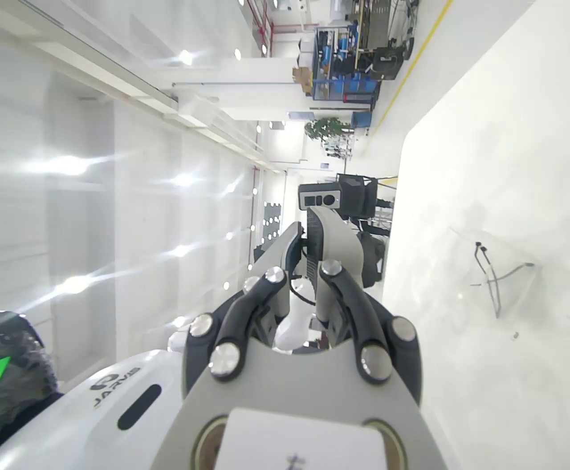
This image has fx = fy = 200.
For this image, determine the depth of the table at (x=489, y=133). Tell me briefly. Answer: Roughly 0.9 ft.
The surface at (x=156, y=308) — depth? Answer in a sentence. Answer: It's 15.6 ft away.
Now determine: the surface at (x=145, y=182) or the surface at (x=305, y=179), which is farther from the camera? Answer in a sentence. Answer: The surface at (x=305, y=179) is further away.
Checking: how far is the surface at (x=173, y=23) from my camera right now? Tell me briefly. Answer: 13.7 ft.
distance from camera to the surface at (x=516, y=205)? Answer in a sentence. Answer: I'd estimate 0.7 ft.
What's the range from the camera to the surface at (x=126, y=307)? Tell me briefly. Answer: Maybe 13.7 ft.
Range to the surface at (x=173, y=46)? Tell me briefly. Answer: 14.0 ft, roughly.
